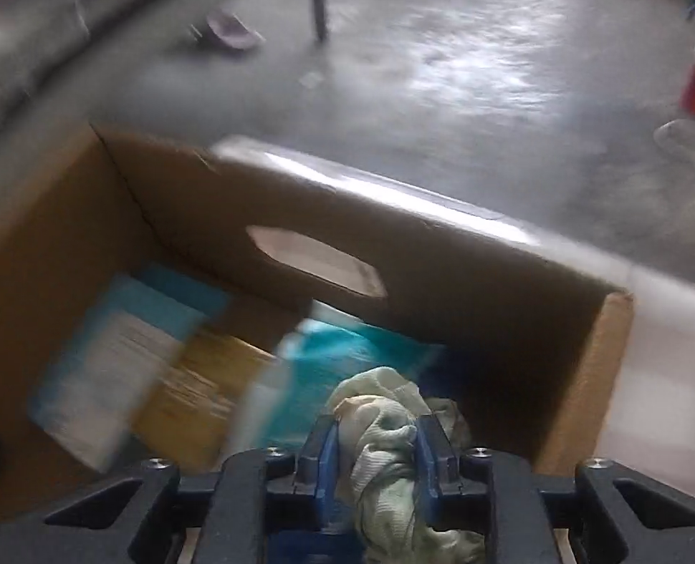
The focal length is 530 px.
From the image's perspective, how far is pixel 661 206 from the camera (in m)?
0.844

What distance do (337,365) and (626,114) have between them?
3.477ft

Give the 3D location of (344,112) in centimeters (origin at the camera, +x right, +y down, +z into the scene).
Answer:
(-0.8, -35.0, 106.1)

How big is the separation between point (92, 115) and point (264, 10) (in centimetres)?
85.3

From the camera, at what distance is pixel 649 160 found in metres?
0.914

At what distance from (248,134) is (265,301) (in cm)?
81.6

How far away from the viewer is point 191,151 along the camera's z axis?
23.3cm

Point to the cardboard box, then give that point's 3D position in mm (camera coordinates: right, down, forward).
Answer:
(580, 385), at (69, 31, 147)

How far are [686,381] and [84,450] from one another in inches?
12.73

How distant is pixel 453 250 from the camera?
19.4 cm

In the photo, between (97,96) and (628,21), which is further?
(628,21)

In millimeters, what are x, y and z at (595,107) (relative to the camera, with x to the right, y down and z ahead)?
(526, -383, 1019)

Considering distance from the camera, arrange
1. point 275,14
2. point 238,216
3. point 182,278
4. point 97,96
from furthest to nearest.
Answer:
point 275,14
point 97,96
point 182,278
point 238,216

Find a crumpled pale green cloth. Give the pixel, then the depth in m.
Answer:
(382, 421), 0.139 m

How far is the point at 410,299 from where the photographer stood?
230mm

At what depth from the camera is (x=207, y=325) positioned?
0.910ft

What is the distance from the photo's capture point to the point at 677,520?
6.4 cm

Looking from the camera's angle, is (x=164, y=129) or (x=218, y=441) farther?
(x=164, y=129)

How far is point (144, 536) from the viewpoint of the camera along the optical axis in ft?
0.218
